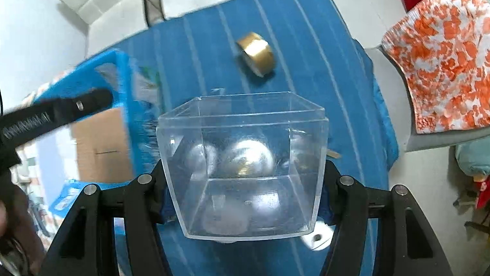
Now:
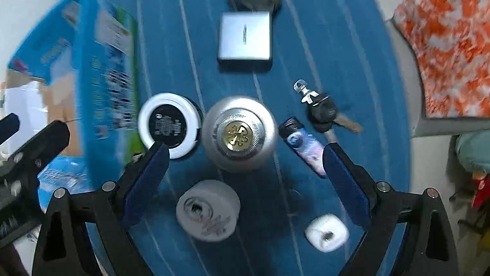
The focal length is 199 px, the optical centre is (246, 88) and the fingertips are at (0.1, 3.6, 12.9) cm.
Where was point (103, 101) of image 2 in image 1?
[146, 145]
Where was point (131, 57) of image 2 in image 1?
[159, 106]
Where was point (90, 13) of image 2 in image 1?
[127, 76]
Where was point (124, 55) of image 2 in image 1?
[153, 105]
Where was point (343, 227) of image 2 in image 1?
[329, 229]
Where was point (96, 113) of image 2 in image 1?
[142, 154]
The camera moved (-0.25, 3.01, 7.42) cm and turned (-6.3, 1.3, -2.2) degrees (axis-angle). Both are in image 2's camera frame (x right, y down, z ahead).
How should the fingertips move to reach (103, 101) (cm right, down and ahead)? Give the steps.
In image 1: (146, 145)
Lens distortion: too large to triangulate
Depth: about 15.1 cm
Right of the camera: about -13.5 cm
Down from the camera: about 1.3 cm
From the fingertips = (right, down, depth) - fingertips = (-13.5, 1.3, 15.1) - (0.1, 3.6, 12.9) = (-13.6, -2.3, 2.2) cm
Would the fingertips close on that exact spot? no
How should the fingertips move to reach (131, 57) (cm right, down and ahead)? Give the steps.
In image 1: (159, 106)
Lens distortion: too large to triangulate
Depth: about 21.7 cm
Right of the camera: about -14.5 cm
Down from the camera: about -3.9 cm
From the fingertips = (right, down, depth) - fingertips = (-14.5, -3.9, 21.7) - (0.1, 3.6, 12.9) = (-14.6, -7.5, 8.8) cm
Would the fingertips close on that exact spot? no
